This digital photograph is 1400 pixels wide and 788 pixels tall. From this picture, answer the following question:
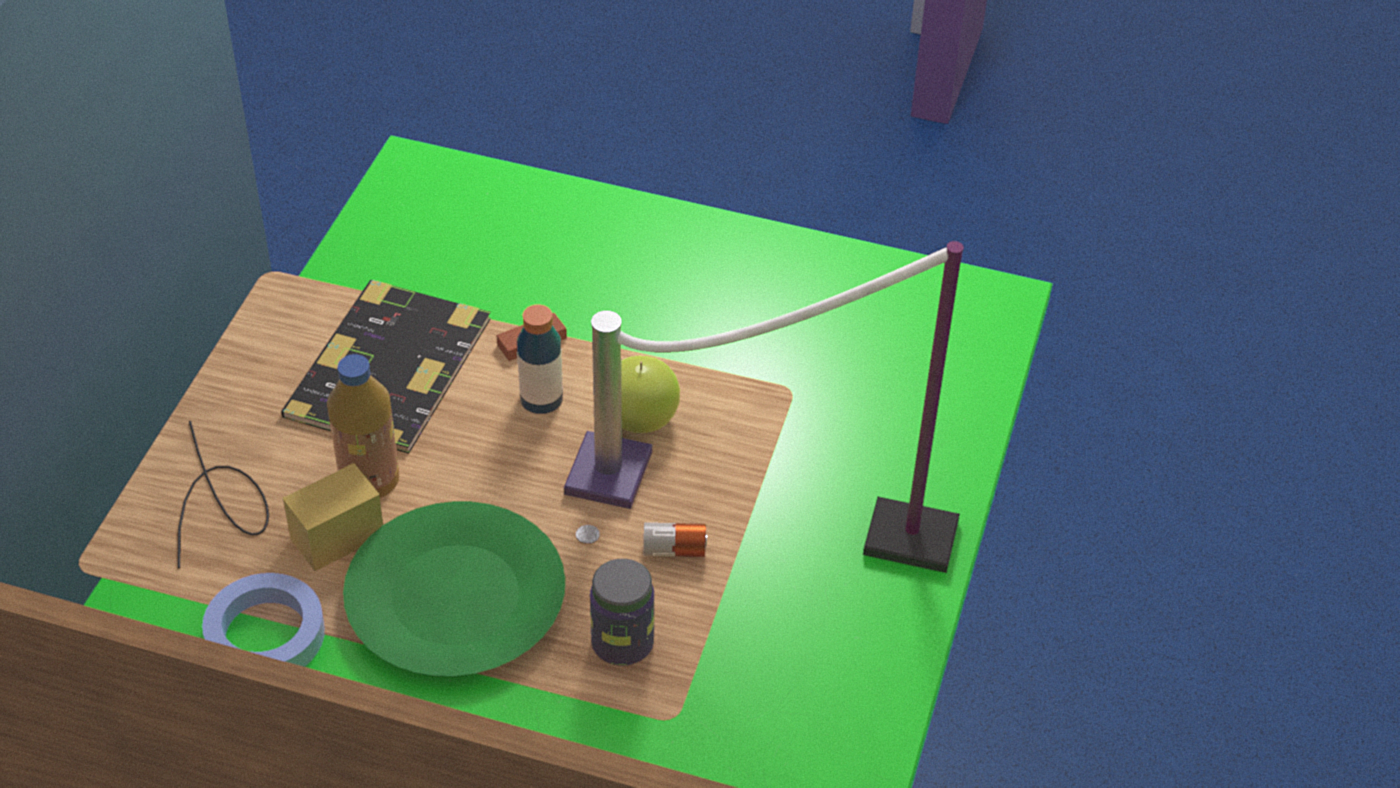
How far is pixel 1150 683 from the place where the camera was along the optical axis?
121.15 inches

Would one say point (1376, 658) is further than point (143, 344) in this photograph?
Yes

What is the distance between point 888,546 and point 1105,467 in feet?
4.64

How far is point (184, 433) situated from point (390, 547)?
0.28 meters

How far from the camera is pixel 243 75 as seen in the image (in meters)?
4.03

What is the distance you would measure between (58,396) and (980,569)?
59.55 inches

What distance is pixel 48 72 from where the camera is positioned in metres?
2.09

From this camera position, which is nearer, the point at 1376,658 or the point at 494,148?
the point at 1376,658

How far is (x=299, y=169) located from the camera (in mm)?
3837

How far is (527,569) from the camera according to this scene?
79.41 inches

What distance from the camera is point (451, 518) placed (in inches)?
80.85

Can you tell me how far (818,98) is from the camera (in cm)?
401.6

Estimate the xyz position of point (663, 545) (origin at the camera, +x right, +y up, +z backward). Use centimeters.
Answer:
(-3.6, -14.8, -202.1)

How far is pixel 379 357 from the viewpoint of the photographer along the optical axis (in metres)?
2.21

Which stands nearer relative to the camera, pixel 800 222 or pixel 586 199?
pixel 586 199

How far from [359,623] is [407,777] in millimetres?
583

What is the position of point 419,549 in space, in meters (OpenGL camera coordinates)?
(-0.276, -0.153, -2.035)
